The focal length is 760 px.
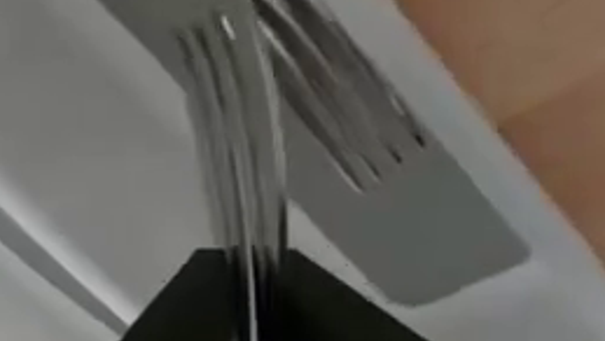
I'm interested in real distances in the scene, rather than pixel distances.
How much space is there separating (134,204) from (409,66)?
0.06 meters

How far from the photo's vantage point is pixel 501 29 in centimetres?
13.3

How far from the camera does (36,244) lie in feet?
0.55

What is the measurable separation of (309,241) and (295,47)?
45mm

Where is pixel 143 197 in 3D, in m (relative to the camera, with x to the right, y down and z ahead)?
(-0.033, 0.006, 0.156)

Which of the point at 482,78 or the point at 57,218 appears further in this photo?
the point at 57,218

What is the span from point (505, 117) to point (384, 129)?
21 millimetres

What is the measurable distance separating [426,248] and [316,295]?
0.07 metres

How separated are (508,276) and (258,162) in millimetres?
64

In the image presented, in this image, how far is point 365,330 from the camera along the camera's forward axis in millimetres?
81

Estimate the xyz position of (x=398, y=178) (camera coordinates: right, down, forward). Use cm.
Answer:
(1.8, 0.2, 15.1)

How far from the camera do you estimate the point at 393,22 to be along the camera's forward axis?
0.433ft

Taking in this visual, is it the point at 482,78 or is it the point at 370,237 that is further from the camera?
the point at 370,237

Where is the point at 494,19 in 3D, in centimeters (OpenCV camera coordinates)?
(3.1, -2.5, 13.2)

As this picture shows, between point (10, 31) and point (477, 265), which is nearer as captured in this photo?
point (10, 31)

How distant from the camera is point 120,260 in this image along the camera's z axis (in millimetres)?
167

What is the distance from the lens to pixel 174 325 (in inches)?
3.03

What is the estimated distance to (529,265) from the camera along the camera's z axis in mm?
163

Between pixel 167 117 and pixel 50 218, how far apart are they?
0.04m

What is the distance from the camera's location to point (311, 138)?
14.6 centimetres

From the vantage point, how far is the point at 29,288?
0.18m
